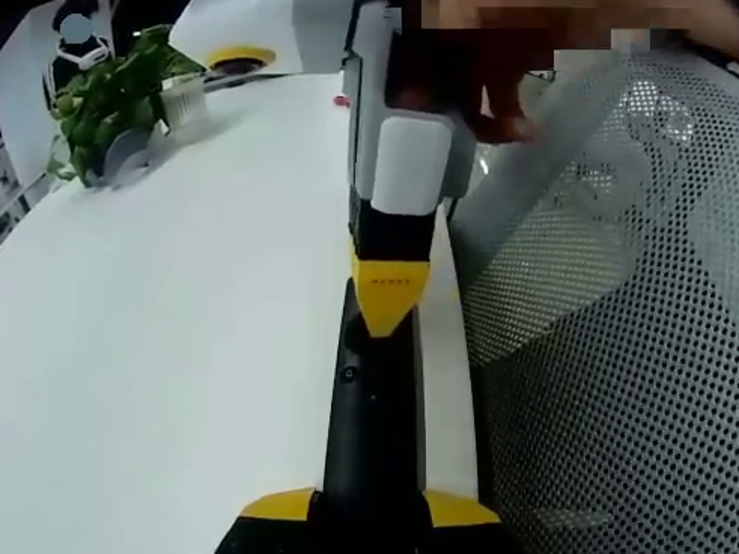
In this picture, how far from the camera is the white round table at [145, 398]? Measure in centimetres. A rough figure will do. 15 centimetres from the camera.
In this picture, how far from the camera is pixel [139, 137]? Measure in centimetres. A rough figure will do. 40 centimetres from the camera.
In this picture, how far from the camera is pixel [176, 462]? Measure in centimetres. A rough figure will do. 12 centimetres from the camera.
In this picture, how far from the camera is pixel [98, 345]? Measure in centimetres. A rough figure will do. 17 centimetres from the camera.
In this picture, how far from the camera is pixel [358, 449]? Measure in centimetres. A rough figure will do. 10 centimetres from the camera.
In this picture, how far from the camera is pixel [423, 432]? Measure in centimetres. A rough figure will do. 13 centimetres from the camera.
